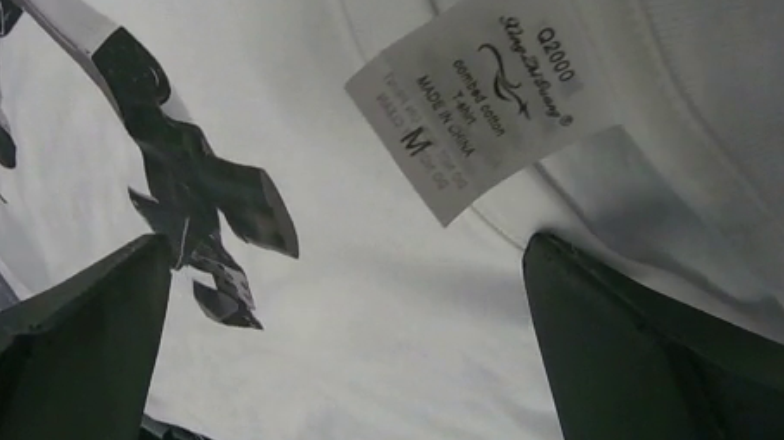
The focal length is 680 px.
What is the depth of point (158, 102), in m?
0.22
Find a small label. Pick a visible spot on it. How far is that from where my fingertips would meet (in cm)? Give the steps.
Where the fingertips would meet: pixel (347, 247), depth ~ 14.9 cm
Small label: pixel (493, 87), depth ~ 11.7 cm
Ahead = object depth - fingertip depth = 11.7 - 14.9 = -3.2 cm
Right of the fingertips ~ 2.5 cm
Down from the fingertips ~ -3.2 cm
Total distance = sqrt(ahead**2 + right**2 + down**2) = sqrt((-3.2)**2 + 2.5**2 + (-3.2)**2) = 5.2 cm
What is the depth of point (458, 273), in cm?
17.5
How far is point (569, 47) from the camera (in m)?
0.11
